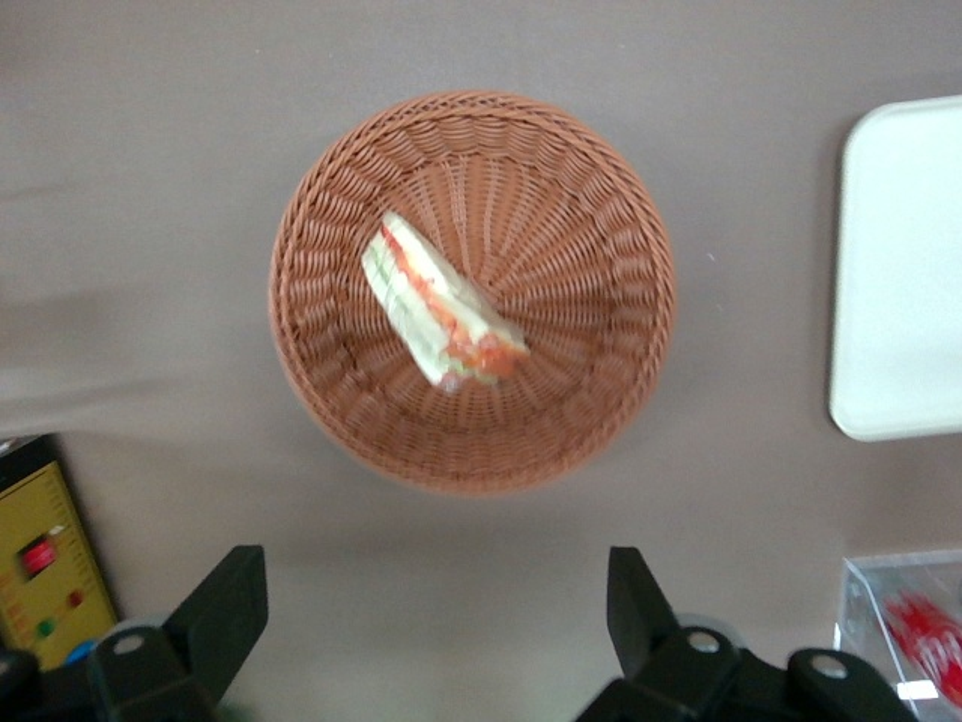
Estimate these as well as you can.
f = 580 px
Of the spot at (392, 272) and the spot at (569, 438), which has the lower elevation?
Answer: the spot at (569, 438)
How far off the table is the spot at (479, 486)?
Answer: roughly 2.4 inches
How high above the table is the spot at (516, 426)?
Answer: roughly 0.8 inches
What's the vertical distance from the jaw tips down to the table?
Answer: roughly 13.0 inches
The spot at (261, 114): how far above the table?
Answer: roughly 0.0 inches
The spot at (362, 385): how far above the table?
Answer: roughly 0.7 inches
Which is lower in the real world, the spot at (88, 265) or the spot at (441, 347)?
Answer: the spot at (88, 265)
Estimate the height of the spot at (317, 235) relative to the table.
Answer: roughly 1.4 inches
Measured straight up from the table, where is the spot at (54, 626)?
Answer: roughly 2.8 inches
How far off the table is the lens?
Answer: roughly 18.6 inches
